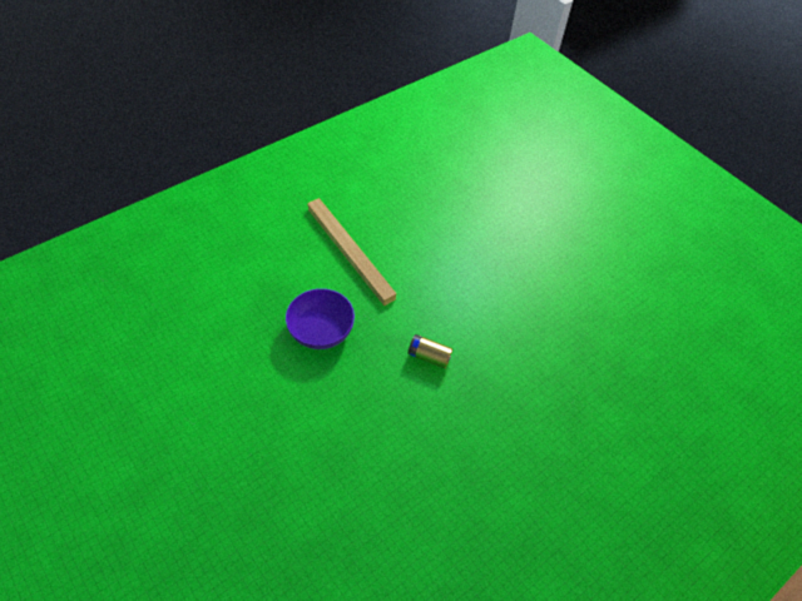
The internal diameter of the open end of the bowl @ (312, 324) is 3.9 in.
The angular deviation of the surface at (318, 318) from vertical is 90 degrees.
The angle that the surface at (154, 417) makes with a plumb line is 90 degrees.
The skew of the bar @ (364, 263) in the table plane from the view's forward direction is 38 degrees.
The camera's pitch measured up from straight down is 35 degrees.
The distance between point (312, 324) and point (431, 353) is 7.6 in.
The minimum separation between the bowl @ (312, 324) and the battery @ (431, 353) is 3.6 in.
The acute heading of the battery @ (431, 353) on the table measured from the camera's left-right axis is 23 degrees.
